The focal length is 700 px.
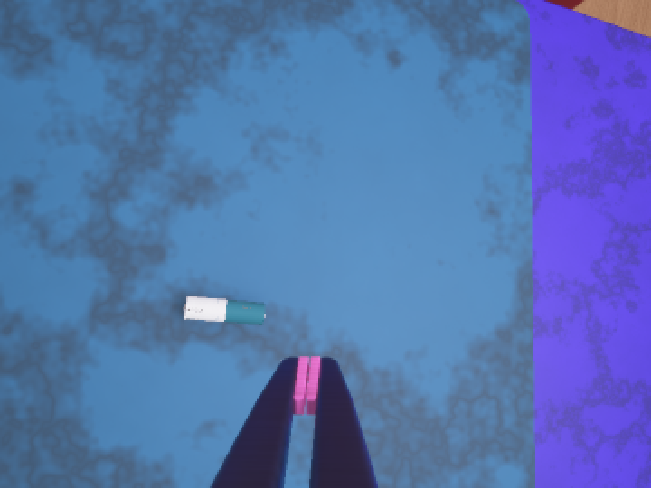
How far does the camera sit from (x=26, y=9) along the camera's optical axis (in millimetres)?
447

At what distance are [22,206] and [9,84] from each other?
0.080 m

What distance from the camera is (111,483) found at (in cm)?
43.8

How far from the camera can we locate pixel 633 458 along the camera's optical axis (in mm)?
511

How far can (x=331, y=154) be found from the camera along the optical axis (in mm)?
481

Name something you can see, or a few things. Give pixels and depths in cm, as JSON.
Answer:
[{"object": "battery", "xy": [225, 309], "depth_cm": 44.5}]

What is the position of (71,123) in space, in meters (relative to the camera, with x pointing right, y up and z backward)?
(-0.164, 0.078, -0.448)

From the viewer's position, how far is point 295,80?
48.0 cm

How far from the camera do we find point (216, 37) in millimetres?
471

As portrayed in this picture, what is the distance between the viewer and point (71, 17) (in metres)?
0.452

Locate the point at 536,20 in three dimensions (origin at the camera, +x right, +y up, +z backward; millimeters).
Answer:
(161, 171, -523)

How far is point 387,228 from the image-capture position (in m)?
0.485
